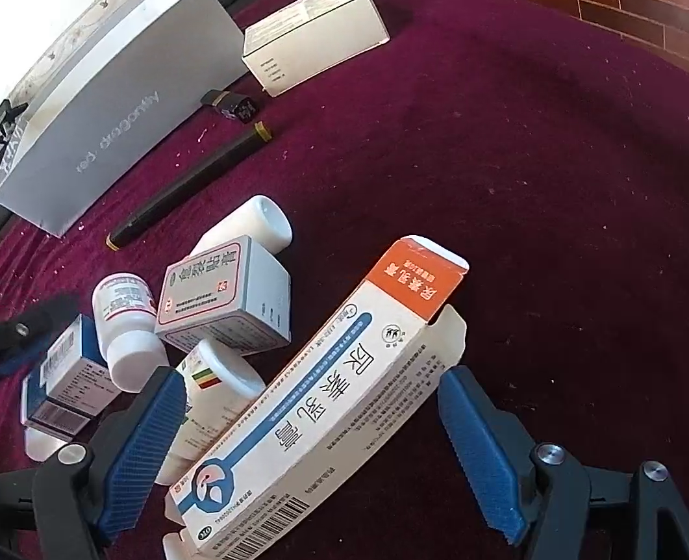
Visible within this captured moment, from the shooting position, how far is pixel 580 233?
0.426 ft

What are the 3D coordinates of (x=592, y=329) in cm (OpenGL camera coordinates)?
(8.2, -1.6, -11.3)

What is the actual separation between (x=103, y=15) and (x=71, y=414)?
1576mm

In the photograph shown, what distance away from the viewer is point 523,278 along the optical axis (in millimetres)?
133

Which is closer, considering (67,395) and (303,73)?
(67,395)

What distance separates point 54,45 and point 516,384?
1.741 metres

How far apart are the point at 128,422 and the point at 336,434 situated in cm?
6.4

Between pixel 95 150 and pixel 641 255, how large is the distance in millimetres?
400

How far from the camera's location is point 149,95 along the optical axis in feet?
0.959

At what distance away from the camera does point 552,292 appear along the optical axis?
12.6 cm

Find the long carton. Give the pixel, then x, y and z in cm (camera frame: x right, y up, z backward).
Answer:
[324,402], at (-0.6, -3.9, -12.2)

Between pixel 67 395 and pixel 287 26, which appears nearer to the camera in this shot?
pixel 67 395

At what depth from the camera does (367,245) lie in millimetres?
171

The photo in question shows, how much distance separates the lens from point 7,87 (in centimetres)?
102.3

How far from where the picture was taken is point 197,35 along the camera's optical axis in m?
0.272

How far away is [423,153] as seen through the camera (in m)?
0.185

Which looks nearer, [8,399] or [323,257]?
[323,257]

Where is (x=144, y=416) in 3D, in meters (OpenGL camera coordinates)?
(-0.045, -0.031, -0.079)
